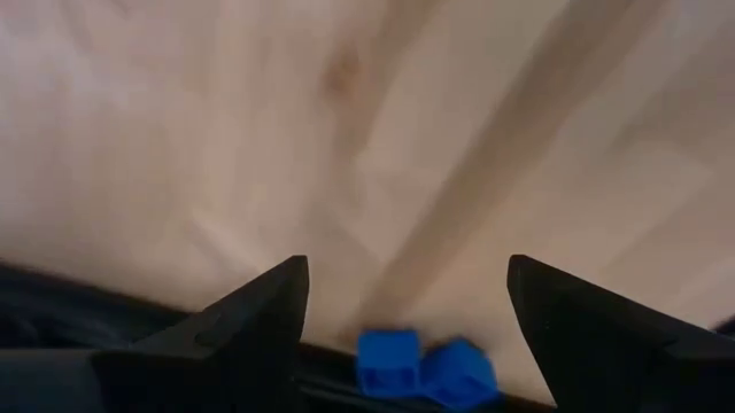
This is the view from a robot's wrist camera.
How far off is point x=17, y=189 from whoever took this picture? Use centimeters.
15.9 cm
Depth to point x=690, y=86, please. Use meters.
0.124 m
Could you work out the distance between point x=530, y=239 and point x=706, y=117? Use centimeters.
7.6 cm
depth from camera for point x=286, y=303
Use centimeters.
8.8 cm
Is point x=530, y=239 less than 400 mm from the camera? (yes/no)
yes
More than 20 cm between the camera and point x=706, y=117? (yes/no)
no
